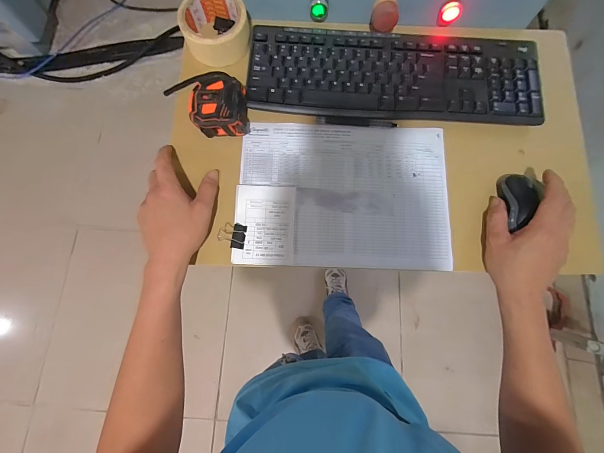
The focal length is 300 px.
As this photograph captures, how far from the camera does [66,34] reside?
5.491 feet

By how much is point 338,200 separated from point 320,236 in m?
0.06

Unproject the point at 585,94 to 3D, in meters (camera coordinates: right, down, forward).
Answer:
(1.247, -0.581, 1.321)

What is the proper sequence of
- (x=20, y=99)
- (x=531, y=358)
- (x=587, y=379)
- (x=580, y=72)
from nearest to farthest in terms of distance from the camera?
1. (x=531, y=358)
2. (x=587, y=379)
3. (x=580, y=72)
4. (x=20, y=99)

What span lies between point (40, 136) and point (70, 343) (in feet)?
3.64

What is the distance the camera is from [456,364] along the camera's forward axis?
1327 mm

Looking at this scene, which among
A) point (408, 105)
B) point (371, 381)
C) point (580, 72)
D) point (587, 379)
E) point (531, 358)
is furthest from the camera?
point (580, 72)

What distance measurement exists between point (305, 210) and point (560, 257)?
322 mm

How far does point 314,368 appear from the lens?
0.57m

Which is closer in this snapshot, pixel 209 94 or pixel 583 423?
pixel 209 94

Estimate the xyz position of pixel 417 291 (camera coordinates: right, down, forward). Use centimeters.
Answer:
(53.7, 30.4, 139.6)

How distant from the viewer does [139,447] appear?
0.32m

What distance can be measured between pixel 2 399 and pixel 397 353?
2045 millimetres

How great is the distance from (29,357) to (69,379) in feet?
1.31

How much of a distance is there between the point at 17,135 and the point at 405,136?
2.09 meters

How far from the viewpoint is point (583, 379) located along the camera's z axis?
1220 millimetres

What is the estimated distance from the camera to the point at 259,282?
143.7cm

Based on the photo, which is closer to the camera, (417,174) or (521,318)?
(521,318)

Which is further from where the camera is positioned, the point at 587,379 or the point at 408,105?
the point at 587,379

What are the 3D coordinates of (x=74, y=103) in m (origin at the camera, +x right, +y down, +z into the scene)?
(-1.229, -0.664, 1.622)

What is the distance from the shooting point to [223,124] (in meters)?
0.39

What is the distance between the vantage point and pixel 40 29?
64.31 inches

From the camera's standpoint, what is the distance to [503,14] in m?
0.47
